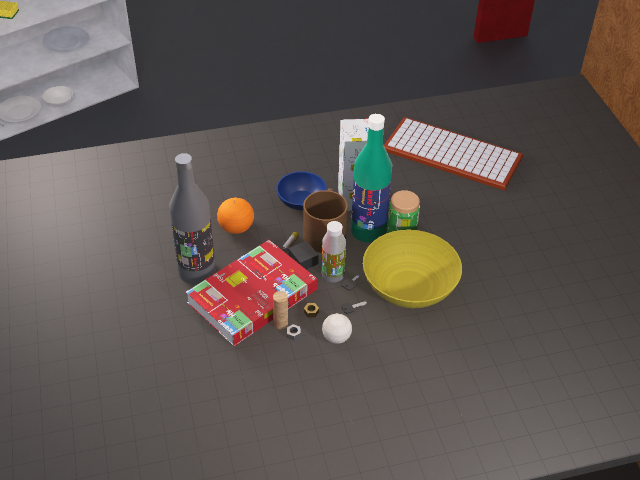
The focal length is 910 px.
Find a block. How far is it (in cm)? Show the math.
Position in the image: (304, 254)
Edge pixels: (295, 245), (314, 264)
Size in pixels = √((314 - 295)² + (264 - 245)²) = 27 px
Actual size ≈ 5.6 cm
Distance from the camera = focal length · actual size / size in pixels = 910 · 5.6 / 27 = 188.7 cm
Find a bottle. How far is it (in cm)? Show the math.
Position in the image: (371, 185)
Edge pixels: (354, 177), (390, 179)
Size in pixels = √((390 - 354)² + (179 - 177)²) = 36 px
Actual size ≈ 7.2 cm
Distance from the camera = focal length · actual size / size in pixels = 910 · 7.2 / 36 = 182.0 cm
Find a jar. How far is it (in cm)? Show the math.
Position in the image: (403, 211)
Edge pixels: (402, 229), (406, 191)
Size in pixels = √((406 - 402)² + (229 - 191)²) = 38 px
Actual size ≈ 8.1 cm
Distance from the camera = focal length · actual size / size in pixels = 910 · 8.1 / 38 = 194.0 cm
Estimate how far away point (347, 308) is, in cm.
179.8
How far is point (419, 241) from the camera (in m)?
1.87
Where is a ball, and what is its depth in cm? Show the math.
Position in the image: (337, 328)
Edge pixels: (326, 318), (347, 338)
Size in pixels = √((347 - 326)² + (338 - 318)²) = 29 px
Actual size ≈ 5.4 cm
Distance from the camera = focal length · actual size / size in pixels = 910 · 5.4 / 29 = 169.4 cm
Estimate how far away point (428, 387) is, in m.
1.67
